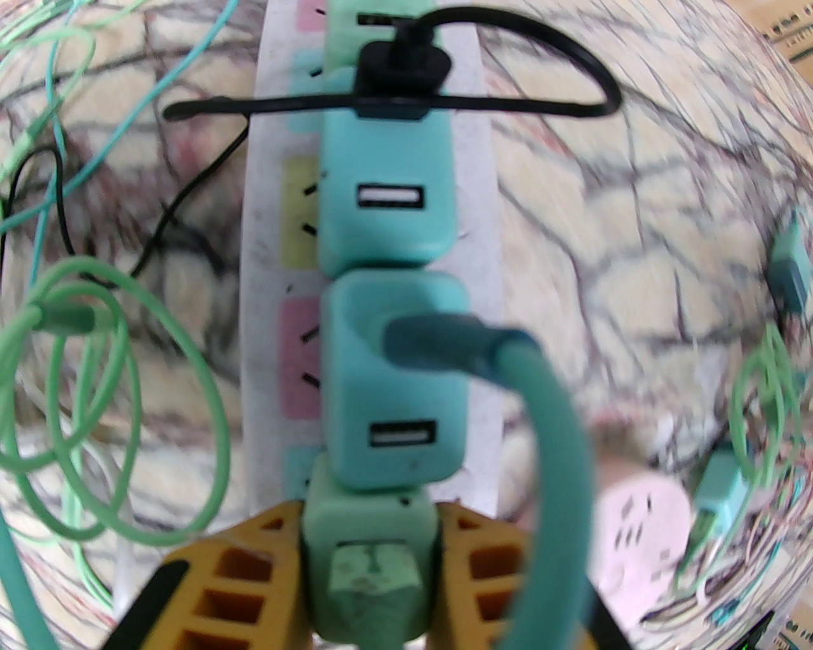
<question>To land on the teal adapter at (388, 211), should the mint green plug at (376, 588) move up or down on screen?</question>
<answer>up</answer>
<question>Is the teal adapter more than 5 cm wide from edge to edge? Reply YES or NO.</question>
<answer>NO</answer>
